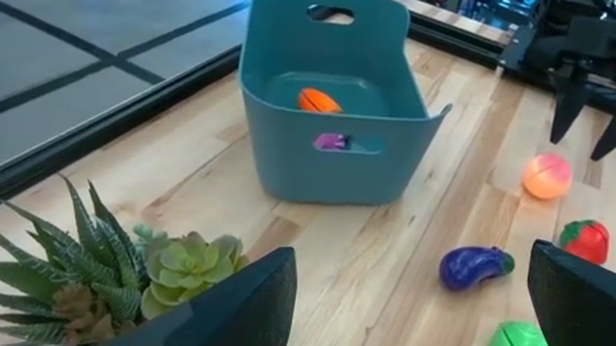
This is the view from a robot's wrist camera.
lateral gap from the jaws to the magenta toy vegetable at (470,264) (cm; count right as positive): 7.6
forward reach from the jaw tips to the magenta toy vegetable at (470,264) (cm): 23.3
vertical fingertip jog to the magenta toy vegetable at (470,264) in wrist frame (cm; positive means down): 13.4
